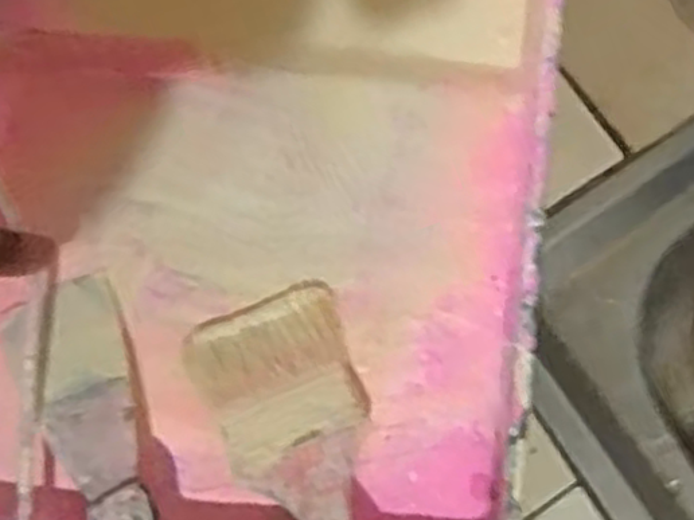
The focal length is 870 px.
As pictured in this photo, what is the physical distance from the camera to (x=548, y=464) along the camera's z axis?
44.6 cm

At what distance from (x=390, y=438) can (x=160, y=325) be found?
11.9 centimetres

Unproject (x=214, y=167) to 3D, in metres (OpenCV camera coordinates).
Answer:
(-0.065, -0.048, 0.454)

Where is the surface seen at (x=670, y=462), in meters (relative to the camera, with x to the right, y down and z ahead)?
(0.172, 0.107, 0.458)

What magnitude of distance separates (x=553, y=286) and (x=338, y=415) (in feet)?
0.53

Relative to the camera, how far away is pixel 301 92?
0.47 metres

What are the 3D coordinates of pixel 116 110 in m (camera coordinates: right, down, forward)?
(-0.115, -0.077, 0.459)

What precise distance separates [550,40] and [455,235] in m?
0.11

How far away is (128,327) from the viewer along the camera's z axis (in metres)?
0.43

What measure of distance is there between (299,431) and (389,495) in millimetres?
50

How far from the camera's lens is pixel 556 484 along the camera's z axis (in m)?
0.44

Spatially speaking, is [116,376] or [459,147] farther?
[459,147]

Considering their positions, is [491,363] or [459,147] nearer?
[491,363]

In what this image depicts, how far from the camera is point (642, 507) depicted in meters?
0.44

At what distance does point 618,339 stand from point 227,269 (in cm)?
21.5

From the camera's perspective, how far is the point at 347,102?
1.524ft

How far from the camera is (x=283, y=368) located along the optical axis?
39.8 centimetres

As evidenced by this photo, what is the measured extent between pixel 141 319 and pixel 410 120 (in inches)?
6.45

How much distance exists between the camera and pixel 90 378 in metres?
0.41

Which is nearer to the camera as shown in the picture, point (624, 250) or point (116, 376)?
point (116, 376)

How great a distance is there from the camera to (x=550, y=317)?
47.4 cm
